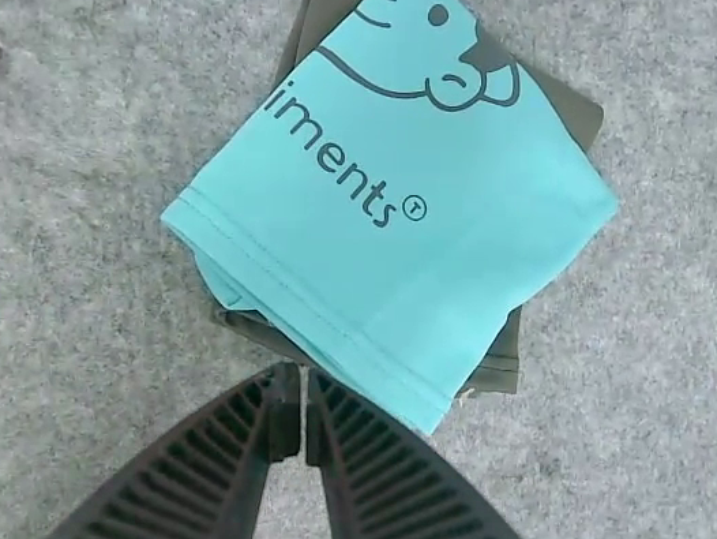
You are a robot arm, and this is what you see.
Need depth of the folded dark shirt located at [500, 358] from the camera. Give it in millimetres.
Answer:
around 304 mm
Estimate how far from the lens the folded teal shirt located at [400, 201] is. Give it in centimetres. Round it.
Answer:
around 27 cm
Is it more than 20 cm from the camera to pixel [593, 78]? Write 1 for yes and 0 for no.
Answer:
1
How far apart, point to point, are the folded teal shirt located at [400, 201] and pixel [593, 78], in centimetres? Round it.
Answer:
around 15 cm
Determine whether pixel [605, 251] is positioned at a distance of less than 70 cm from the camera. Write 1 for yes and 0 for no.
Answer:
1
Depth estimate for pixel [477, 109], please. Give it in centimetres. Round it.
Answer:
around 28 cm
